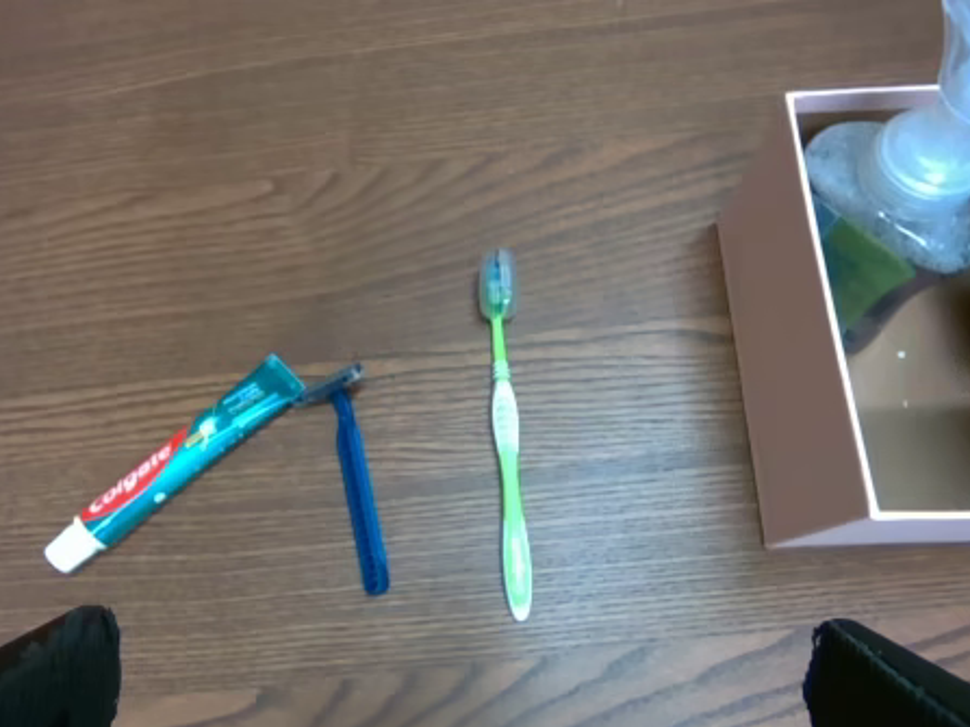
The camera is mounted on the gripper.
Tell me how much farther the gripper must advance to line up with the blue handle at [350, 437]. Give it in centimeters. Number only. 24.3
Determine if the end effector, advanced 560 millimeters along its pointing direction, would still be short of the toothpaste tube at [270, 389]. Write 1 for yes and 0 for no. 0
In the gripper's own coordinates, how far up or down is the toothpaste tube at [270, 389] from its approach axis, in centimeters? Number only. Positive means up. -9.0
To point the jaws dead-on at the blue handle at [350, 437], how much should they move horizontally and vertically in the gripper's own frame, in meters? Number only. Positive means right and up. (-0.059, -0.107)
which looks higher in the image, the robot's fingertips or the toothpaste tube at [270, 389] the toothpaste tube at [270, 389]
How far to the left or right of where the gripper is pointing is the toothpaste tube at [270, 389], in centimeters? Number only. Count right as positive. -10.3
